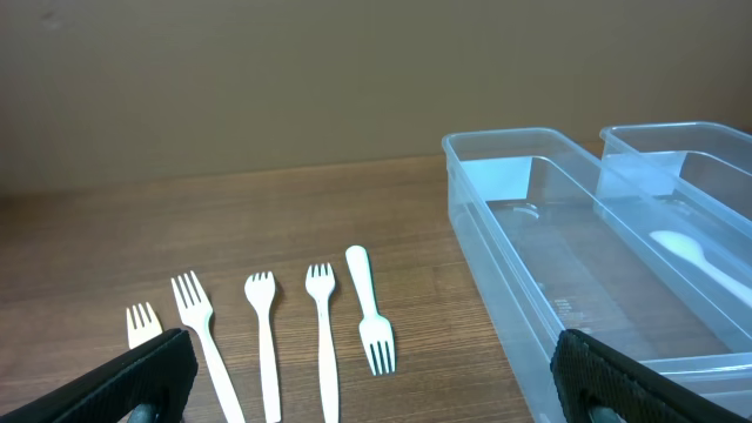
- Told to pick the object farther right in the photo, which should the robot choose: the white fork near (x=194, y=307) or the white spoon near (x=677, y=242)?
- the white spoon
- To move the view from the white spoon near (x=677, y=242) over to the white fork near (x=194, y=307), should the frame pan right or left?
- left
